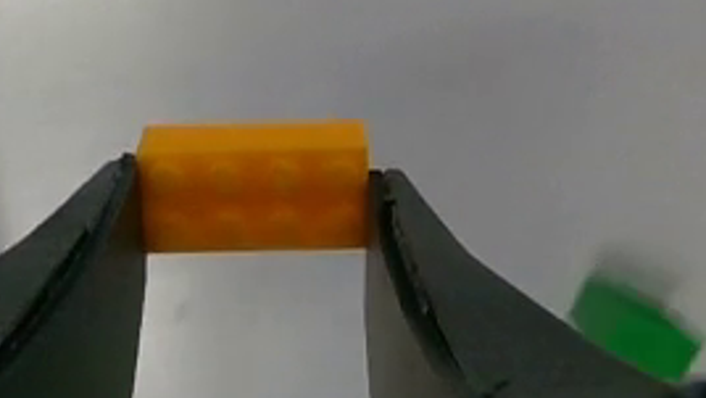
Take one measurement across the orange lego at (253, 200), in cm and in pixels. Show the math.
True span ~ 1.7 cm
Endpoints: (252, 126), (254, 248)
Apparent span = sqrt((254 - 252)**2 + (248 - 126)**2) = 122 px
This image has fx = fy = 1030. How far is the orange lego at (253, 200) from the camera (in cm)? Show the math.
Depth = focal length * true span / apparent span = 1030 * 1.7 / 122 = 14.4 cm
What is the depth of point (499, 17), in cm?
35.0
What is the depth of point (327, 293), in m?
0.354
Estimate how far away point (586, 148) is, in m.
0.357
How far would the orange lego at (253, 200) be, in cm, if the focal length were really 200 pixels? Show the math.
Depth = focal length * true span / apparent span = 200 * 1.7 / 122 = 2.8 cm
